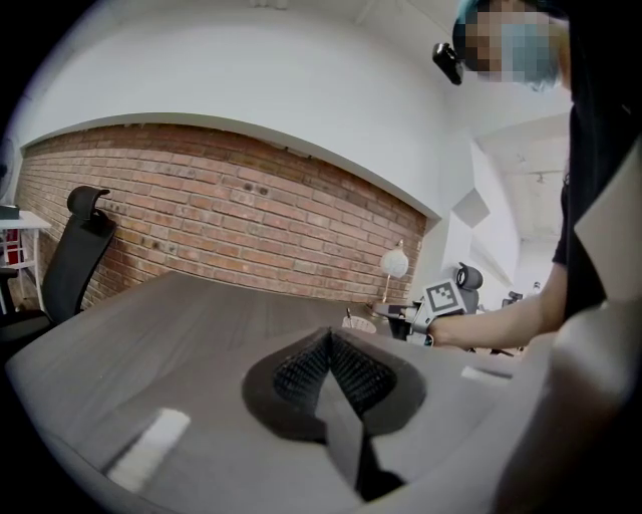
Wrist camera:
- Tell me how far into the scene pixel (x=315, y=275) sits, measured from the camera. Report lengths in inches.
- It's about 29.5 inches away.
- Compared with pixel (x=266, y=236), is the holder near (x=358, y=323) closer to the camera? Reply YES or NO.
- YES.
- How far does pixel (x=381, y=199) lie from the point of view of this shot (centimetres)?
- Close to 82.2 centimetres.
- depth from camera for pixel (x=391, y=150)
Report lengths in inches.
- Pixel (x=391, y=150) sits about 25.8 inches away.
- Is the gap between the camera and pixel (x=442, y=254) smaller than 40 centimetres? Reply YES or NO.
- NO.
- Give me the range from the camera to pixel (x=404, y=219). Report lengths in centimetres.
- Around 89.7 centimetres.
